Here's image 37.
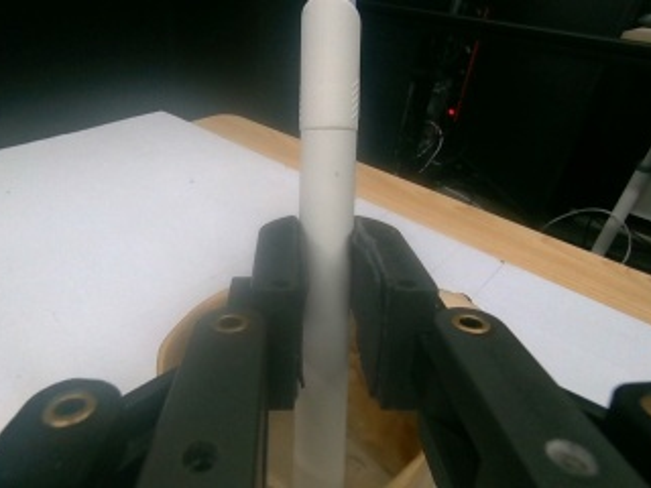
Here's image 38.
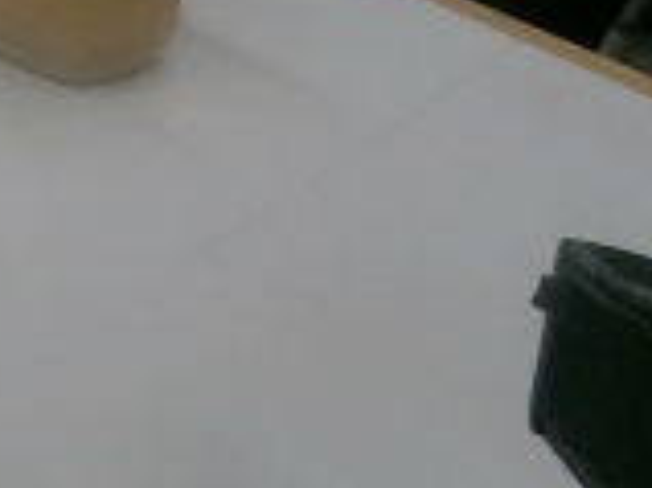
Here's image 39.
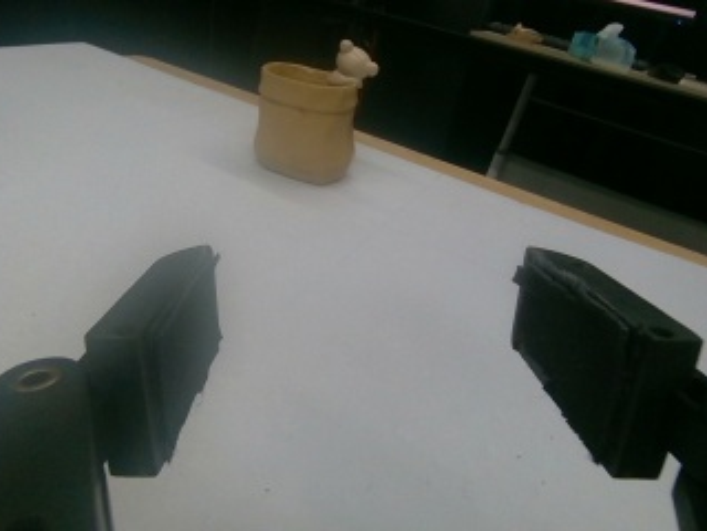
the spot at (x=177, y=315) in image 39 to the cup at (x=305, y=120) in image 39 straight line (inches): 12
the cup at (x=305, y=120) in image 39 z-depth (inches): 14
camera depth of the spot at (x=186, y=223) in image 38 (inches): 10
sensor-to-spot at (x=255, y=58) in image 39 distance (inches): 61
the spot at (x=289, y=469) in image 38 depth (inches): 7
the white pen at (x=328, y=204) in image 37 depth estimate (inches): 4
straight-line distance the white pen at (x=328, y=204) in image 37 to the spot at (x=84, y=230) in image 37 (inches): 10
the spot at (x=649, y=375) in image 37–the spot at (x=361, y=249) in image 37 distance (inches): 9
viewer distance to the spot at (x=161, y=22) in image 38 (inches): 12
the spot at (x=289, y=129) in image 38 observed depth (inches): 12
